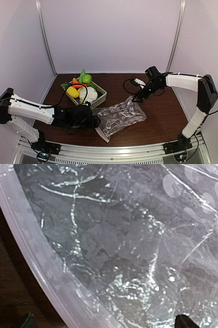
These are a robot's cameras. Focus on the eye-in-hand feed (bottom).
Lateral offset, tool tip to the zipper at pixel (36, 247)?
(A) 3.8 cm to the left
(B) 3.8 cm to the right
(A)
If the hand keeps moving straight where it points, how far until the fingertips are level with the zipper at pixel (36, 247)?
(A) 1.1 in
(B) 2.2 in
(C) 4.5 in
(A)
